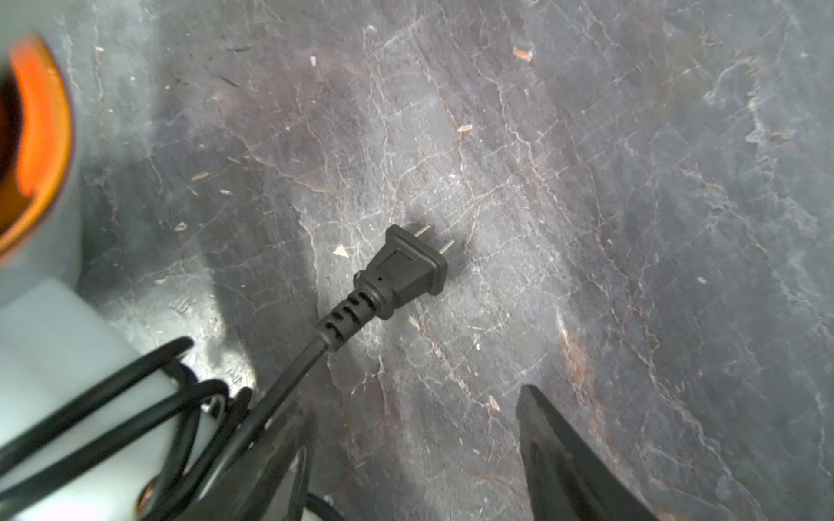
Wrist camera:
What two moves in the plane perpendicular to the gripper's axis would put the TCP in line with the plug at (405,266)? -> 3 mm left; 34 mm up
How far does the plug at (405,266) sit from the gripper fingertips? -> 49 mm
